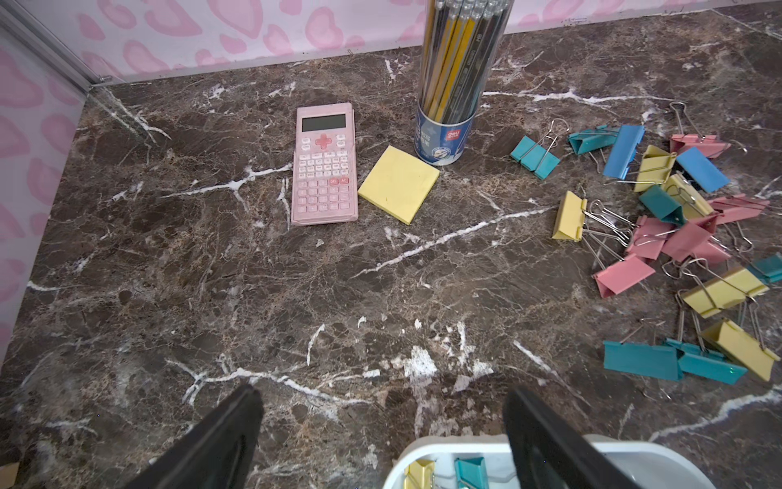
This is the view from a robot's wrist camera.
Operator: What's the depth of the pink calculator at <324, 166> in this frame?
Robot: about 34.8 cm
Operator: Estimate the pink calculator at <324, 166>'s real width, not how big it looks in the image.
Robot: about 8.1 cm
